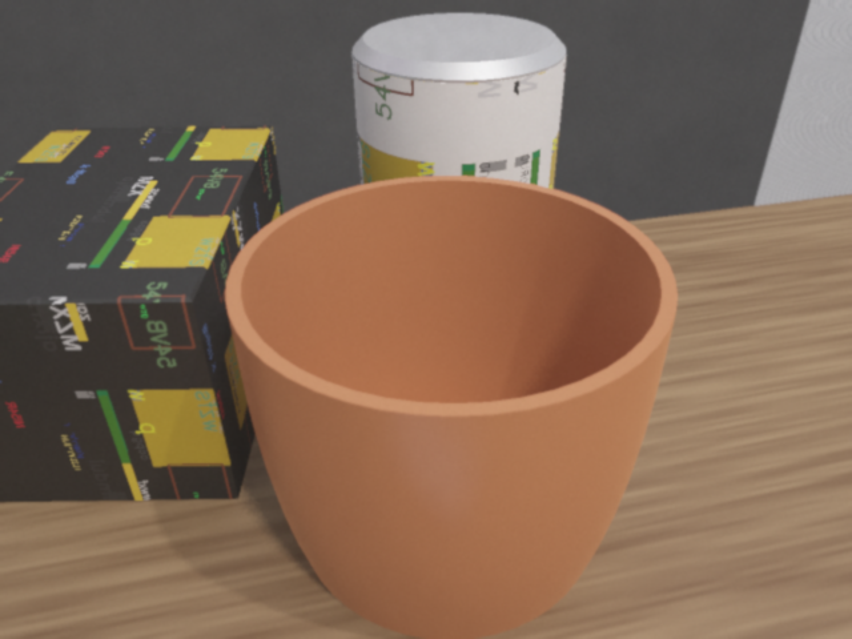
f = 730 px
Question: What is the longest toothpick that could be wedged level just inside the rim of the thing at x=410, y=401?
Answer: 10 centimetres

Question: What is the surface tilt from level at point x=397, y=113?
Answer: 90°

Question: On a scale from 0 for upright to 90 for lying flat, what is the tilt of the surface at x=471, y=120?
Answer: 0°

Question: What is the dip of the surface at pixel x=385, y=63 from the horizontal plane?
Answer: 45°

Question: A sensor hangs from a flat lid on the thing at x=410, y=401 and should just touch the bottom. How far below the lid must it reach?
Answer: 8 centimetres

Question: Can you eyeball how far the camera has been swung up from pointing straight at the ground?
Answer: 55°

